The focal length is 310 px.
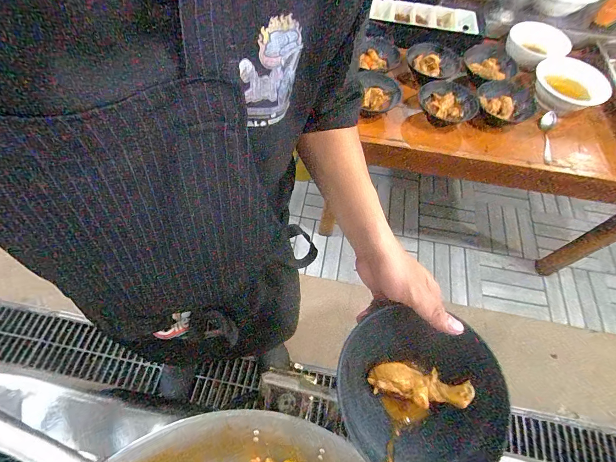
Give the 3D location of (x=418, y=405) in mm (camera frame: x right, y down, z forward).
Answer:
(120, 188, 337)

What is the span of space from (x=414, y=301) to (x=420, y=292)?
0.035ft

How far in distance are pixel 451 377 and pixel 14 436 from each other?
1.409ft

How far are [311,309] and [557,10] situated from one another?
1.77m

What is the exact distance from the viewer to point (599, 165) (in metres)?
0.99

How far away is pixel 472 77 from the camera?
1.10 meters

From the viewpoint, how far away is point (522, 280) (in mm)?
1560

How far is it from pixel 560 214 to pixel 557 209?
0.18m

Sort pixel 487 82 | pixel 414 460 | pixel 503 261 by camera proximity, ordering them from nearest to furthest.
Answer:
1. pixel 414 460
2. pixel 487 82
3. pixel 503 261

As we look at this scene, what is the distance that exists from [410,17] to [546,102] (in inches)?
23.62

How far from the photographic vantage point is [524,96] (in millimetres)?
1084

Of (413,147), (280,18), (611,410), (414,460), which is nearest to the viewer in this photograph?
(280,18)

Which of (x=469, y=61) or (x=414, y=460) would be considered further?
(x=469, y=61)

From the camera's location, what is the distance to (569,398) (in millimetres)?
1370

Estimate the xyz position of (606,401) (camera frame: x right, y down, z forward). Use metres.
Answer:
(1.198, 0.682, 1.252)

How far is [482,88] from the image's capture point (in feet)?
3.44

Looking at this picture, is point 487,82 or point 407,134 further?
point 487,82

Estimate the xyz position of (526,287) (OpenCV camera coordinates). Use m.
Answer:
(1.093, 0.285, 1.563)

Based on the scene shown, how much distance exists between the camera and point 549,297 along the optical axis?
155.0cm

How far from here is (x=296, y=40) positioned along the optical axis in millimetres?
221

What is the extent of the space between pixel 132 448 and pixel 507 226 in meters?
2.04

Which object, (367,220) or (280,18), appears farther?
(367,220)

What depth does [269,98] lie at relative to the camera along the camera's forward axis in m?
0.24
